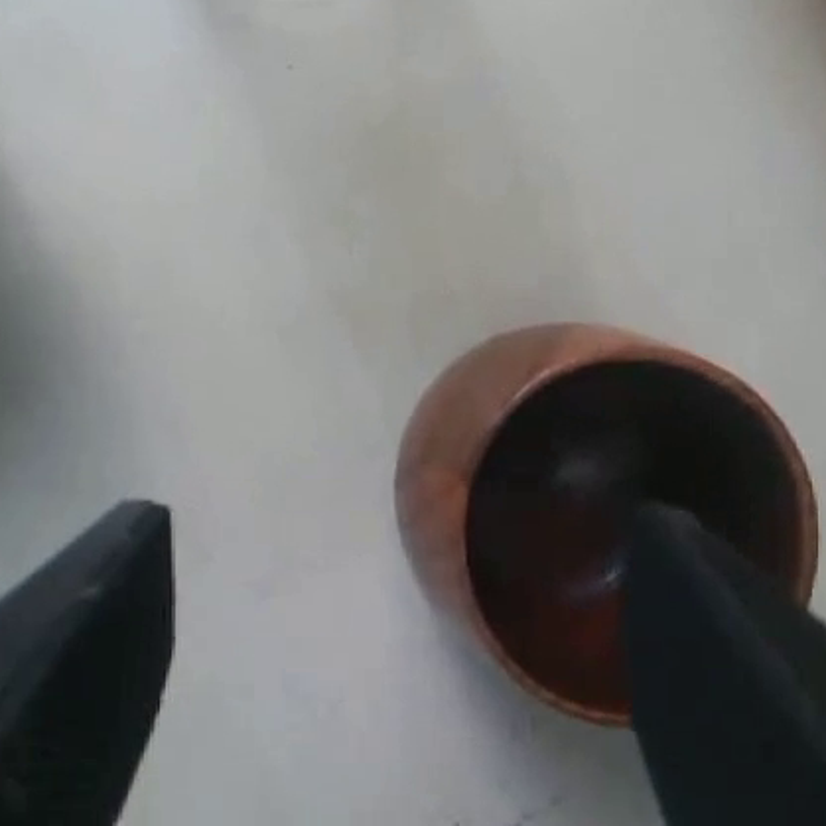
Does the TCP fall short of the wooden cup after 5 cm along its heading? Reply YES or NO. YES
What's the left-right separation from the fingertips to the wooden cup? Best guess: 3.8 cm right.
